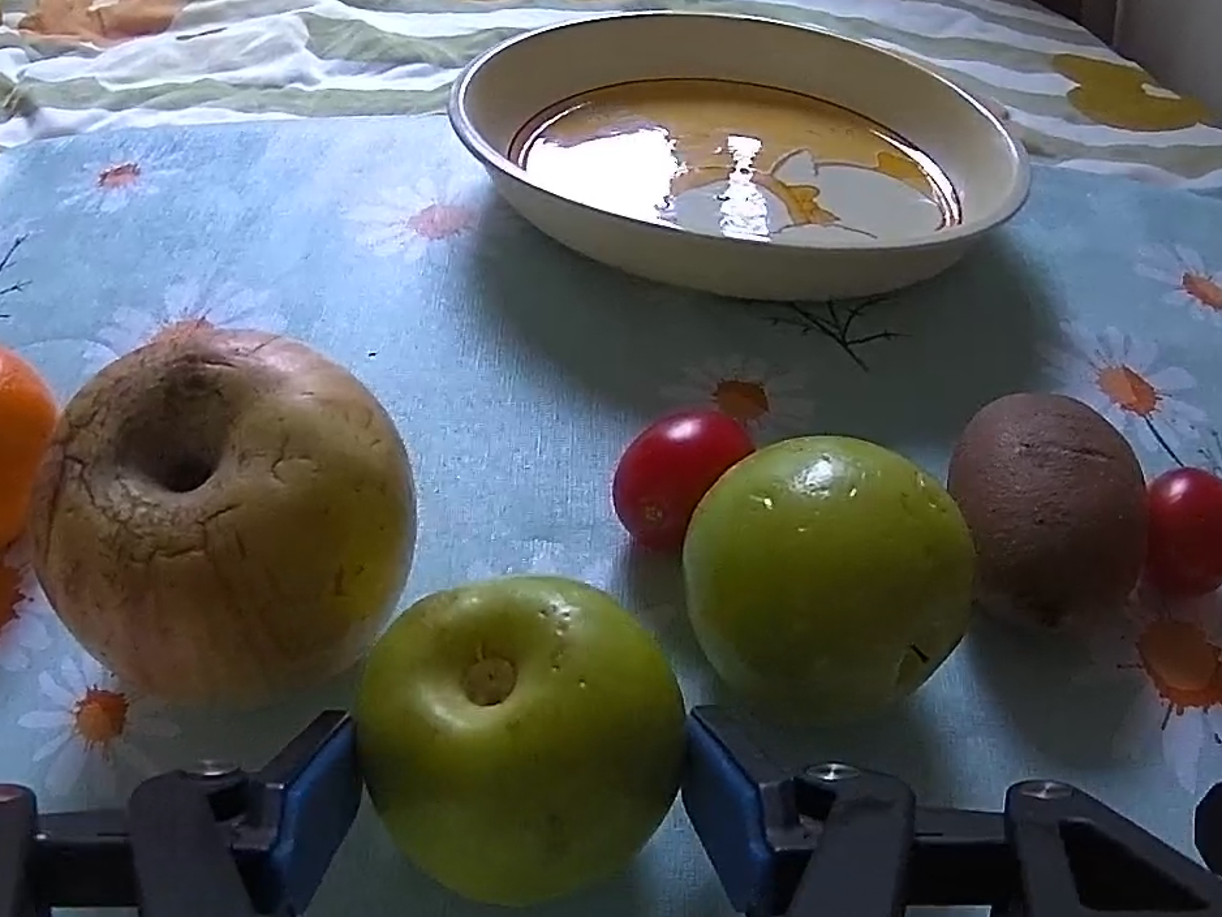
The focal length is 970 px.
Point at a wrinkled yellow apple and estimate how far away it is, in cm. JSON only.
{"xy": [223, 516], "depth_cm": 15.0}
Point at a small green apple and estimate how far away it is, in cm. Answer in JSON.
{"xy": [520, 737], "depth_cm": 12.7}
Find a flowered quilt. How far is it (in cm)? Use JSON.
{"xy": [18, 14], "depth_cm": 105.2}
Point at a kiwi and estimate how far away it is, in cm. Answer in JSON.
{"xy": [1048, 506], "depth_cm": 18.0}
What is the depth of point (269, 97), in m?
0.847
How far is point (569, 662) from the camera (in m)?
0.131
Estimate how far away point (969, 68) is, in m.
0.896
